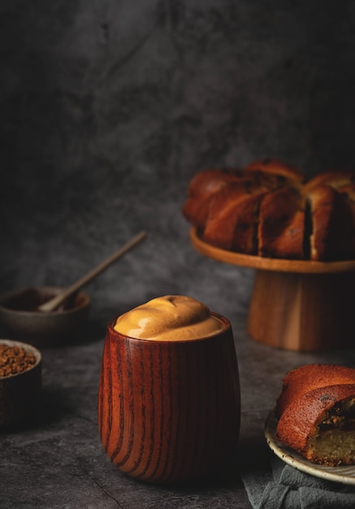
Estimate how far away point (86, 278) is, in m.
1.079
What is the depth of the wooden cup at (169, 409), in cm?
78.4
